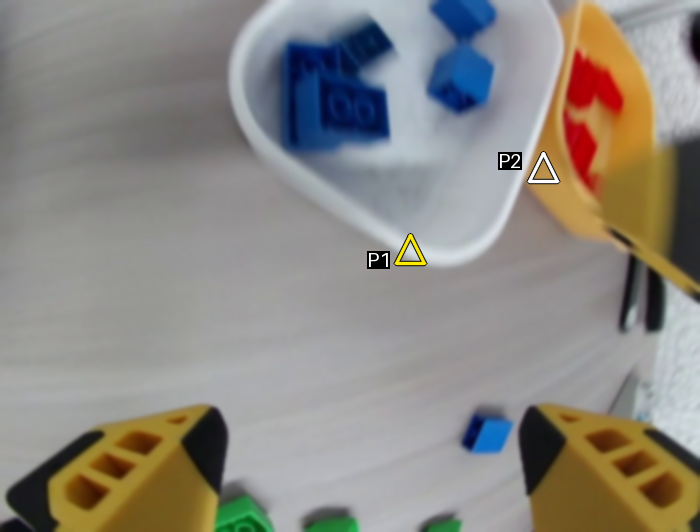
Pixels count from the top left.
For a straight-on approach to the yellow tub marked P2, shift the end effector 13.0 cm right and 3.3 cm up.
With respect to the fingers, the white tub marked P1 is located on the right.
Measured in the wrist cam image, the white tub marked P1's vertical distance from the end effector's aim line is 1.3 cm up.
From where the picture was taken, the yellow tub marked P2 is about 23.8 cm away.
